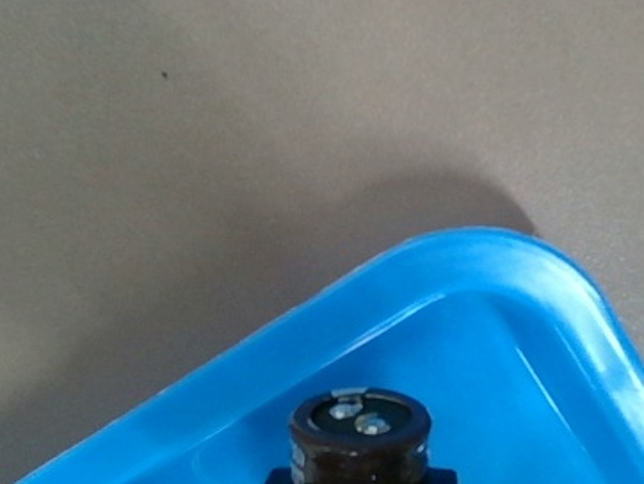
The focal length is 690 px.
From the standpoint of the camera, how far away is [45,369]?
19.9 centimetres

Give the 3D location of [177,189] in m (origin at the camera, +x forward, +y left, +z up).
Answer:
(0.183, 0.036, 0.013)

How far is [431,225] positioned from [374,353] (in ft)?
0.125

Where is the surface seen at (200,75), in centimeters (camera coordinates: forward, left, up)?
(17.5, 2.9, 4.1)

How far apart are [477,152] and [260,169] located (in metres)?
0.055

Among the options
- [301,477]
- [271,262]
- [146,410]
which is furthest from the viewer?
[271,262]

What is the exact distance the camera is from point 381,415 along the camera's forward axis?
148 mm

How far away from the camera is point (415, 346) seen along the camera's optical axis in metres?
0.185

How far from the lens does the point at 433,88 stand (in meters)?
0.170

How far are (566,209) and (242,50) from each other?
0.091m

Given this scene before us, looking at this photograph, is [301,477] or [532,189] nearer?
[301,477]

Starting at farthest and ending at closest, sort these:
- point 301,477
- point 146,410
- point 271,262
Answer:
point 271,262, point 146,410, point 301,477

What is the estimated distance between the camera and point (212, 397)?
160 mm

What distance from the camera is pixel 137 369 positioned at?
0.196 meters

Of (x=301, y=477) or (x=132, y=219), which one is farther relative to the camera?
(x=132, y=219)

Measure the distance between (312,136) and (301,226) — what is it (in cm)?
2.4

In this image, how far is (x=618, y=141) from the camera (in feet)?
0.553

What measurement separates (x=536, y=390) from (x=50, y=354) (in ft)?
0.441

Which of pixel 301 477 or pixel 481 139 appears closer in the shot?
pixel 301 477

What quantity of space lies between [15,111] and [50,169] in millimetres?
16

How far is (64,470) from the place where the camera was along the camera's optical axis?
168mm

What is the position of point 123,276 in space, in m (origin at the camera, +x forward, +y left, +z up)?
(0.190, 0.052, -0.009)

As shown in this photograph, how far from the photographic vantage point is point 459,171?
0.572 ft
